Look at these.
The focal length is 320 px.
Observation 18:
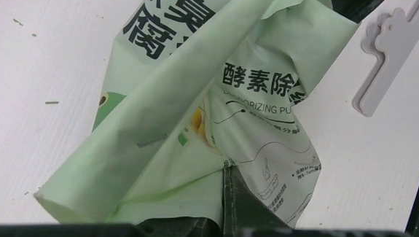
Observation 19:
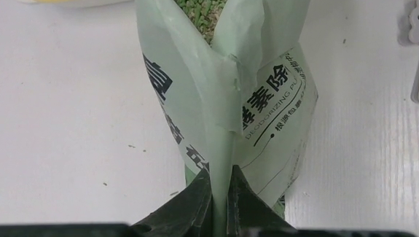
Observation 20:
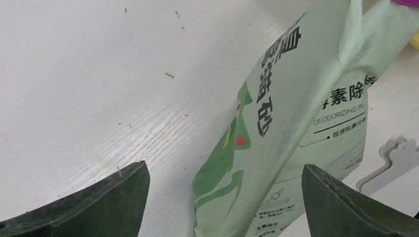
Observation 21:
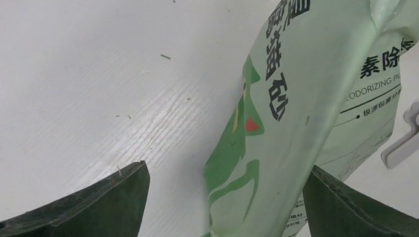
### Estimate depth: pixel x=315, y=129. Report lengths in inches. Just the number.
4.9

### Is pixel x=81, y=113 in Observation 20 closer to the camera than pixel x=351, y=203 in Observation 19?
no

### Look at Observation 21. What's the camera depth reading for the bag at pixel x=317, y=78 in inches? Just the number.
5.3

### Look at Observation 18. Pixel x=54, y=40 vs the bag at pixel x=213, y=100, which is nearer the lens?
bag at pixel x=213, y=100

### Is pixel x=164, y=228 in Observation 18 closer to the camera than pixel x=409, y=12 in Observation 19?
yes

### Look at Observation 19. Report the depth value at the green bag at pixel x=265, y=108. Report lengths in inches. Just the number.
6.1

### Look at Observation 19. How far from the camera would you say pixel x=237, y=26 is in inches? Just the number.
4.1

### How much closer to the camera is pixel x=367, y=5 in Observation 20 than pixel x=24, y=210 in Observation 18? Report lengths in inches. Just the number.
3.7

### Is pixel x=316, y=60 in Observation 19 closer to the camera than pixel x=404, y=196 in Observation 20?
yes

